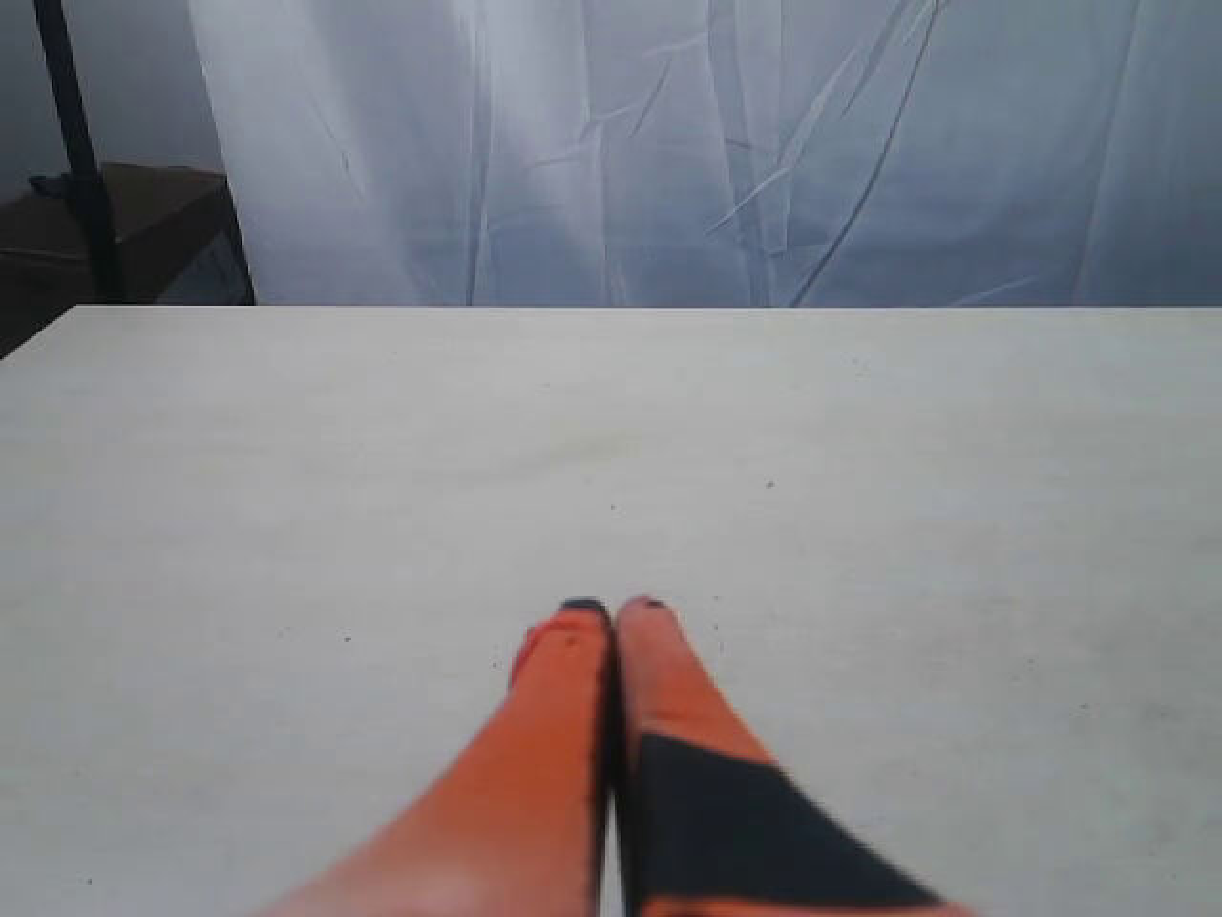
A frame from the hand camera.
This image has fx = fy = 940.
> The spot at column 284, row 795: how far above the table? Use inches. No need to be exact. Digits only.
0
